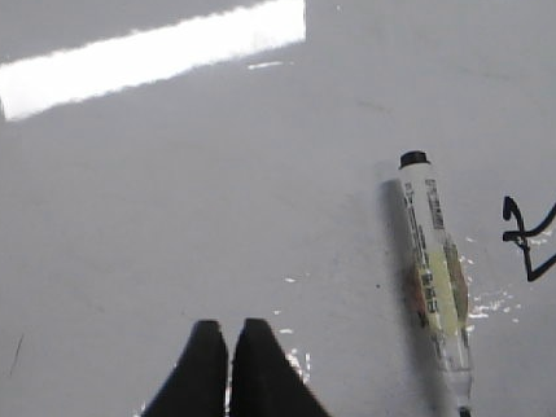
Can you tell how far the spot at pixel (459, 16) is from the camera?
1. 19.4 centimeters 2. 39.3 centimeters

2

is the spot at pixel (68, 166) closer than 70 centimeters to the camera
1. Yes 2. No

1

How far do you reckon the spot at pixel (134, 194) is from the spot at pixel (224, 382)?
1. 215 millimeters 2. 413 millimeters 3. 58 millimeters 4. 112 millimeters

1

